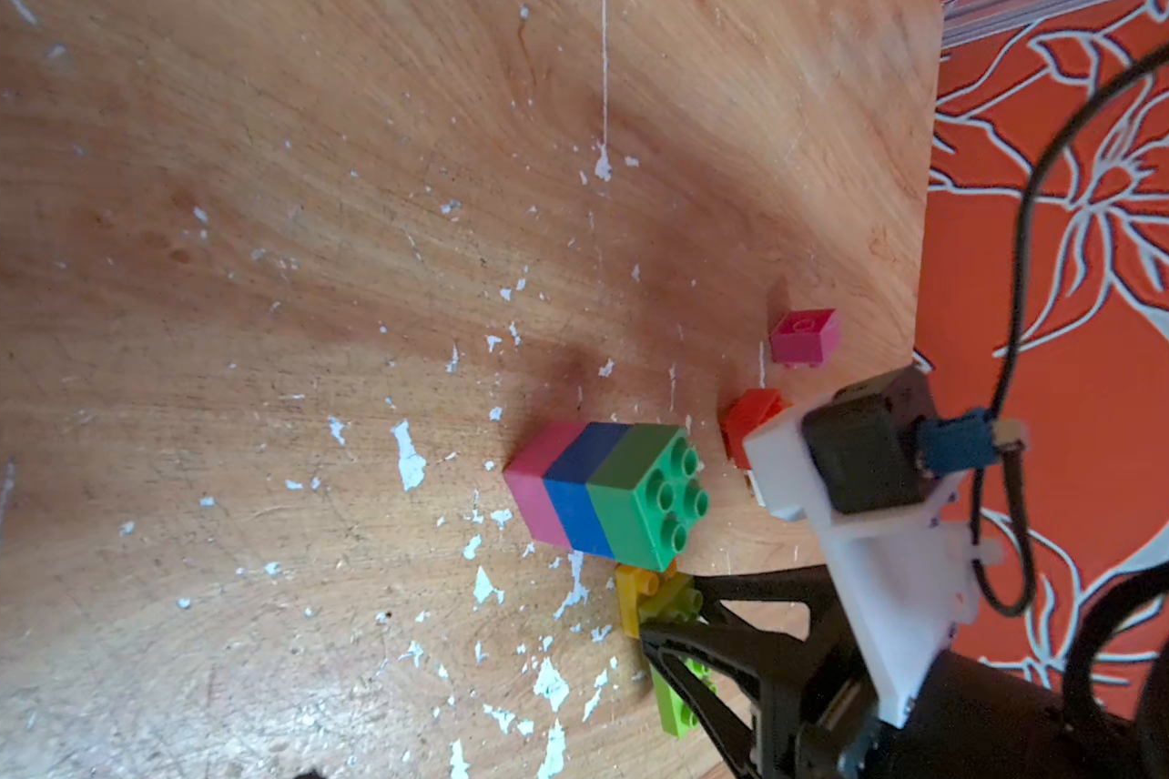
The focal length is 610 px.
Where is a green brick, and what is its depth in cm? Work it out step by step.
Location: (648, 498)
Edge pixels: (610, 546), (691, 445)
Size in the image = sqrt((691 - 610)**2 + (546 - 445)**2) = 129 px
Physical size ~ 4.0 cm
Distance = focal length * physical size / size in the image = 610 * 4.0 / 129 = 18.9 cm
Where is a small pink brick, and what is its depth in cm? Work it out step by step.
Location: (806, 334)
Edge pixels: (770, 340), (840, 336)
Size in the image = sqrt((840 - 770)**2 + (340 - 336)**2) = 70 px
Physical size ~ 4.0 cm
Distance = focal length * physical size / size in the image = 610 * 4.0 / 70 = 34.9 cm
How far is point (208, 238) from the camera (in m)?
0.142
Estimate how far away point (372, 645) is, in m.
0.182
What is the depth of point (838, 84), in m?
0.434
